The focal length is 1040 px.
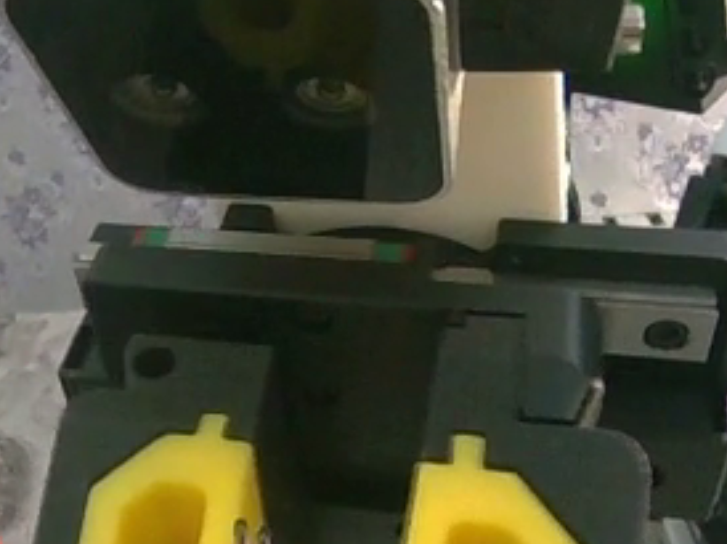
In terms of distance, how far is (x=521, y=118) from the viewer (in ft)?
0.435

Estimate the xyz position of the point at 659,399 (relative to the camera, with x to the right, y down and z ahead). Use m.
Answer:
(0.042, 0.018, 0.156)

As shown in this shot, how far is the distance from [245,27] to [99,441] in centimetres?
6.0

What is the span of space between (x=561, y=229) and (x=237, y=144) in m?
0.054

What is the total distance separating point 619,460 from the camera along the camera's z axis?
122 millimetres

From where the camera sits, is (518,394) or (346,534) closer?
(518,394)

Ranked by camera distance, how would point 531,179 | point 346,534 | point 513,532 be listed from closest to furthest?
1. point 513,532
2. point 531,179
3. point 346,534

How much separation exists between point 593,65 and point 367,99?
2.6 cm

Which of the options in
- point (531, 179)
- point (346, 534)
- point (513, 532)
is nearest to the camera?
point (513, 532)

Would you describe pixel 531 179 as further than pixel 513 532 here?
Yes

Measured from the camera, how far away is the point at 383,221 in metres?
0.155

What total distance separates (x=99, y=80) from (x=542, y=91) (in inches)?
2.13

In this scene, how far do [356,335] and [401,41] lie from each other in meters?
0.054

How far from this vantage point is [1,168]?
28.44 inches

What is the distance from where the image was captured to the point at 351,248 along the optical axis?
0.480ft

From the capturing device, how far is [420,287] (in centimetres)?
13.9

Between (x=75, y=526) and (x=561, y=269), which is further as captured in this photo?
(x=561, y=269)

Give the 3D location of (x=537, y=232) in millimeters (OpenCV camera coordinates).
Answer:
(23, -5, 147)

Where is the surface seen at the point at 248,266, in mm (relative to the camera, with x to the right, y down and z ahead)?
(-16, -1, 144)

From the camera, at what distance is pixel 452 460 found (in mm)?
124

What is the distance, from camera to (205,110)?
10.7cm

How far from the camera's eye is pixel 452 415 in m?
0.127
